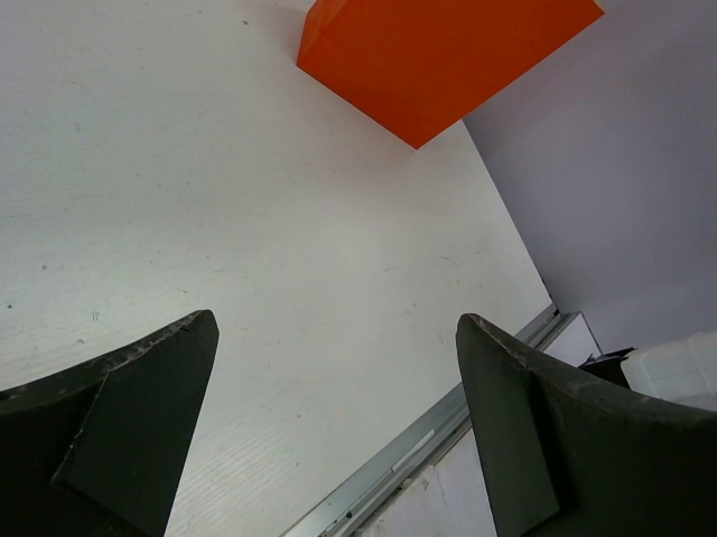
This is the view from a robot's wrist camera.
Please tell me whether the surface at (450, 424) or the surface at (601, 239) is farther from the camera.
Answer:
The surface at (601, 239)
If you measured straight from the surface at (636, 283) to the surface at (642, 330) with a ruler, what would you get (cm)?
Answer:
8.1 centimetres
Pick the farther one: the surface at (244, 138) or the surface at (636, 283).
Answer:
The surface at (636, 283)
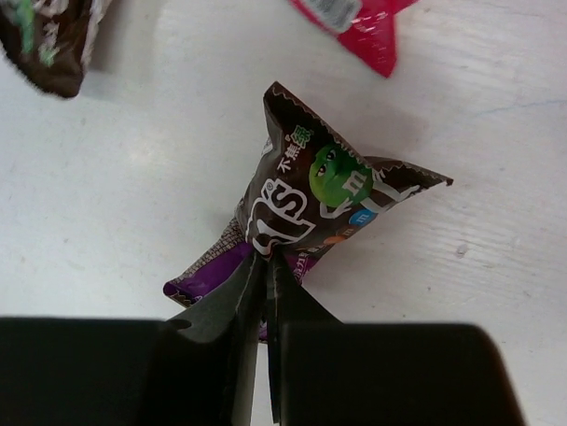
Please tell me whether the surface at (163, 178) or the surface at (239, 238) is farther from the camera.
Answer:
The surface at (163, 178)
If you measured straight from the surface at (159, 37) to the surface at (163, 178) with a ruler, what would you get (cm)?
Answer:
6.0 centimetres
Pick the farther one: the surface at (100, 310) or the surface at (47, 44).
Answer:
The surface at (100, 310)
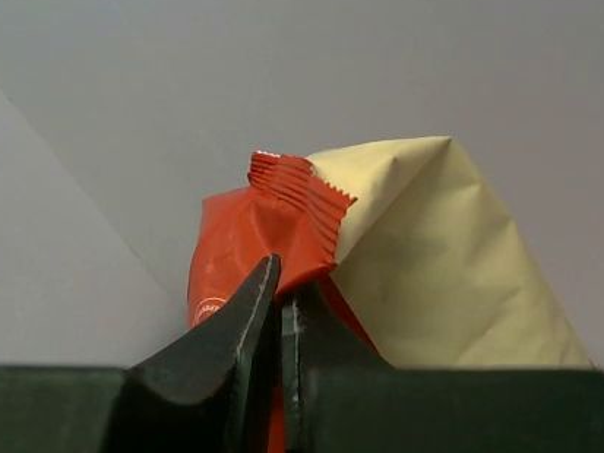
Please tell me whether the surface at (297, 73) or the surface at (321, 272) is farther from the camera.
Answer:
The surface at (297, 73)
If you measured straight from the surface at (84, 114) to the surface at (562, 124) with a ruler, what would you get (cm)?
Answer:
69.4 centimetres
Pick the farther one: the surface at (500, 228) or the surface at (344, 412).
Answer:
The surface at (500, 228)
